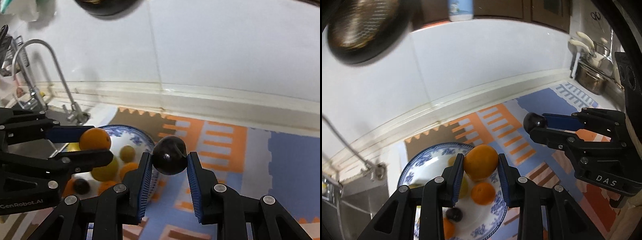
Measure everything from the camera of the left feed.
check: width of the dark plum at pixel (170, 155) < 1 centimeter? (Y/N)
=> N
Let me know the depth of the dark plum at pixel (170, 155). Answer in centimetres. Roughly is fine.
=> 12
